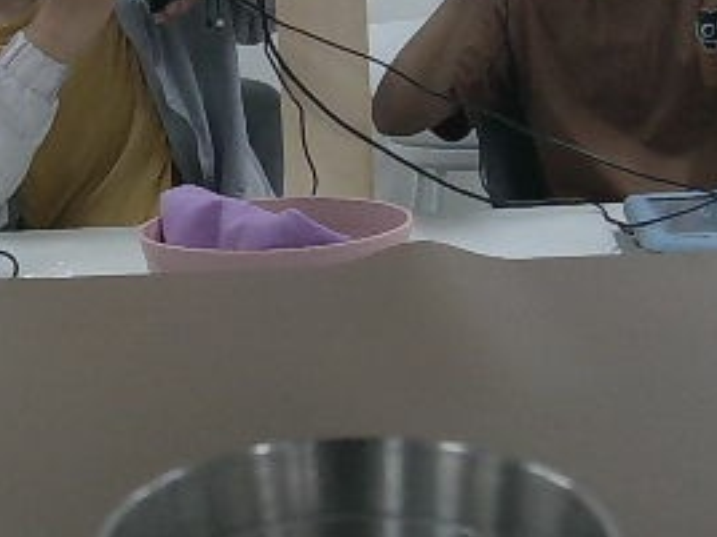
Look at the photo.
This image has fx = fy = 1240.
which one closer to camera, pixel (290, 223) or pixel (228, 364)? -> pixel (228, 364)
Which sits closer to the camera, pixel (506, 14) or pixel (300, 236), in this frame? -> pixel (300, 236)
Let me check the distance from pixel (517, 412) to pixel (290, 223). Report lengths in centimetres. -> 40.0
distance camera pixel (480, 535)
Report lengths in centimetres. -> 13.3
